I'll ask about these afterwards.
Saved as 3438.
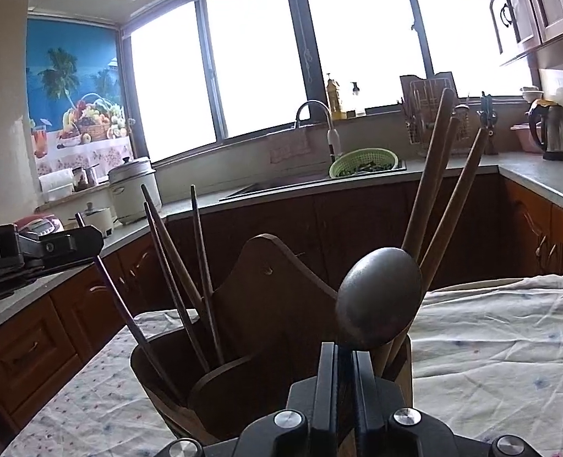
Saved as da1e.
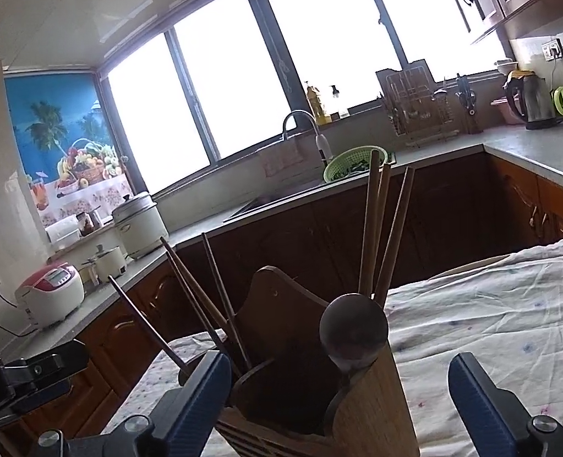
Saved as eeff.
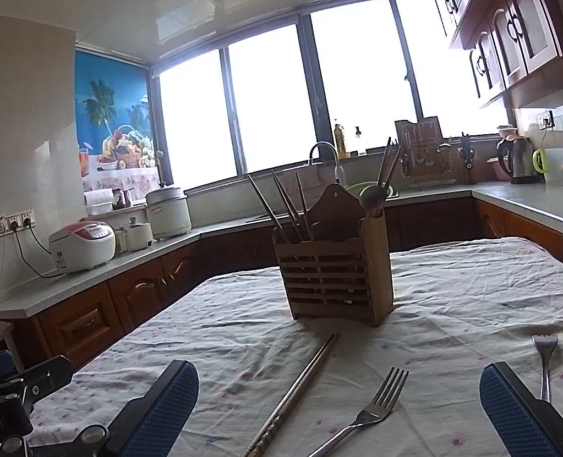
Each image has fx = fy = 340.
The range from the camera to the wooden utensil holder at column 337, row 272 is 0.43 metres.
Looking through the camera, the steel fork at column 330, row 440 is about 0.22 metres away.
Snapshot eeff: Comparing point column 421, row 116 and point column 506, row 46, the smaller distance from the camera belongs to point column 506, row 46.
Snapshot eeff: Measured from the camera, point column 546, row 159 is 1.06 metres away.
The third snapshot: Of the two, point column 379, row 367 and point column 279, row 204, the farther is point column 279, row 204.
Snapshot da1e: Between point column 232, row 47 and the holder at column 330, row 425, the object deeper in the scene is point column 232, row 47.
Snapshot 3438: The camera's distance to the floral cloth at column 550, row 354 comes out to 0.23 metres.
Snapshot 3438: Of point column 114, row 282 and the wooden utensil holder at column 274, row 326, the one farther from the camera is point column 114, row 282.
